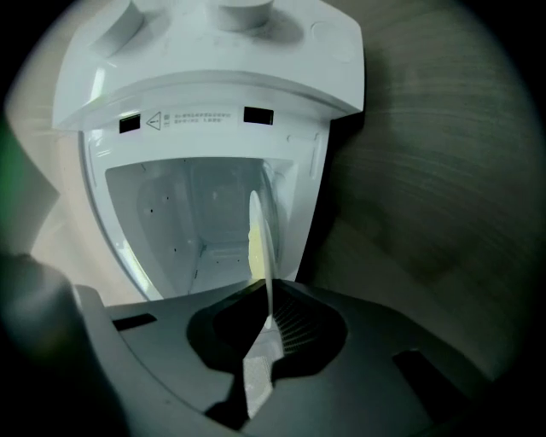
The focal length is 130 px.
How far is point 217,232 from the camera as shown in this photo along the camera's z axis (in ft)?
1.339

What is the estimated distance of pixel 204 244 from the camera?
15.93 inches

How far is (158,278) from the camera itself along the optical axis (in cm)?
17.8

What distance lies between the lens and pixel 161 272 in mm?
190

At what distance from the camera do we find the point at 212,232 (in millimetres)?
402

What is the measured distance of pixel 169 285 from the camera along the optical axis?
20.3 cm

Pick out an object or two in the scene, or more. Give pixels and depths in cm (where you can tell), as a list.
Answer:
- microwave (206, 213): 37.0 cm
- plate (264, 243)

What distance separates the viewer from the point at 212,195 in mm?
350

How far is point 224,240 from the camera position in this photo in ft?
1.393
